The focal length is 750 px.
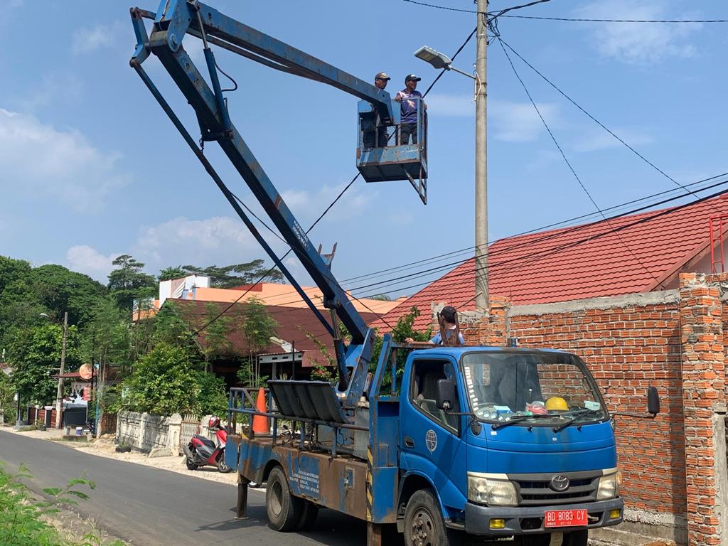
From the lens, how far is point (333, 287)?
35.7 feet

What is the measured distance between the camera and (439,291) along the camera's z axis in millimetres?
20328

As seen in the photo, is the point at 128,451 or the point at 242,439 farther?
the point at 128,451

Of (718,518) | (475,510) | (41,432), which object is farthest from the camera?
(41,432)

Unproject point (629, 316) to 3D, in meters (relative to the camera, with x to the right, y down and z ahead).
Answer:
(3.42, 0.55, 9.66)

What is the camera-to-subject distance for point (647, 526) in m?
9.09

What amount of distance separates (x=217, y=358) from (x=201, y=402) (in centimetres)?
193

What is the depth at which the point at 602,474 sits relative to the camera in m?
6.96

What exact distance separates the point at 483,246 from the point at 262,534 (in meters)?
5.14

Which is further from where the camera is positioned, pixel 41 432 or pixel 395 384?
pixel 41 432

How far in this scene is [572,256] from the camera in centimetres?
1817

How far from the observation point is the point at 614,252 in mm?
17062

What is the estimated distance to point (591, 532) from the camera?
9.49 metres

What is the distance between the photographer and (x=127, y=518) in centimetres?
1093

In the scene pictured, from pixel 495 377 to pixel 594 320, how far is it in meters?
3.57

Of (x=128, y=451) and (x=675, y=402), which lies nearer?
(x=675, y=402)

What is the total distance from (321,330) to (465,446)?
25767mm

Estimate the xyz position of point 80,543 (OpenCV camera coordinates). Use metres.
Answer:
(-3.04, 2.90, 8.03)

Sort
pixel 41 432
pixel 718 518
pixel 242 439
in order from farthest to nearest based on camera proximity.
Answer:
pixel 41 432 > pixel 242 439 > pixel 718 518

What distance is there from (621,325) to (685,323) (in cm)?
116

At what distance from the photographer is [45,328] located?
45.6m

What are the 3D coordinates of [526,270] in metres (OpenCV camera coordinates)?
(4.07, -0.06, 18.80)

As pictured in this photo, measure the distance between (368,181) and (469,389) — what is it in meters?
5.78
